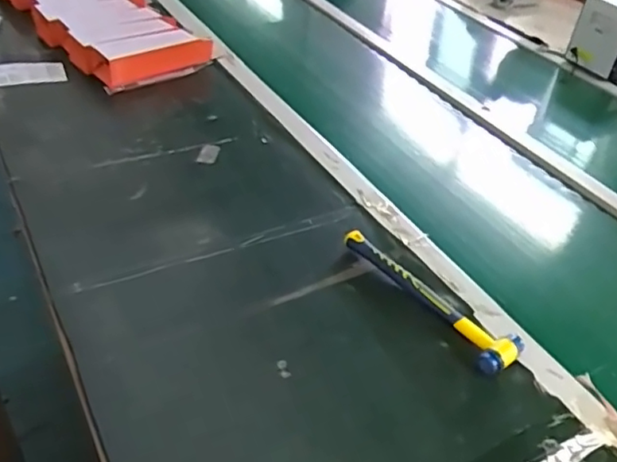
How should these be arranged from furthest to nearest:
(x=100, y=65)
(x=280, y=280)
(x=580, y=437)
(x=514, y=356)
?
(x=100, y=65) → (x=280, y=280) → (x=514, y=356) → (x=580, y=437)

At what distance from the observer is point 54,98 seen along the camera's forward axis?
1.018m

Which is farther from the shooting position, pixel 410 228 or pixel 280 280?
pixel 410 228

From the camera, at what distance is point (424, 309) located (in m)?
0.661

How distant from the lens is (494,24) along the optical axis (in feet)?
4.934

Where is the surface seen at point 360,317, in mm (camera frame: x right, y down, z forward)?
(58, 97, 663)

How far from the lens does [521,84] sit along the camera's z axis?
2.014 m

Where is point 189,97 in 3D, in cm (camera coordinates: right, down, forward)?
(-20.4, -23.1, 103.6)

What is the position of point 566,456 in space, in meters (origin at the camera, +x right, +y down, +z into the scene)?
(0.237, 0.208, 0.534)

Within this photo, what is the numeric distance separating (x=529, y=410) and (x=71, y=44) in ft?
3.173

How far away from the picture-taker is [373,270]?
2.341 ft

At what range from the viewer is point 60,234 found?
0.807 metres

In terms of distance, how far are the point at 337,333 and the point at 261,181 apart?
30.6 centimetres

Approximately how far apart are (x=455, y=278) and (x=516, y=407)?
201mm

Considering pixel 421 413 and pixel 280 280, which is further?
pixel 280 280

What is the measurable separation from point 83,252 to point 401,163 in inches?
20.76

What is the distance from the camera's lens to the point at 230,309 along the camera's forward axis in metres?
0.650

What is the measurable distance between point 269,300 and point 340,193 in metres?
0.242

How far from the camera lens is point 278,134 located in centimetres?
95.6

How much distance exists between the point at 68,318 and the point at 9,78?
590 millimetres

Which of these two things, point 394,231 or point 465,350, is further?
point 394,231

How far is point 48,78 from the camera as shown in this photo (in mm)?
1053

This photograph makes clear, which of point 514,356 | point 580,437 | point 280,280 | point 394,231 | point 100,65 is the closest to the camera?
point 580,437
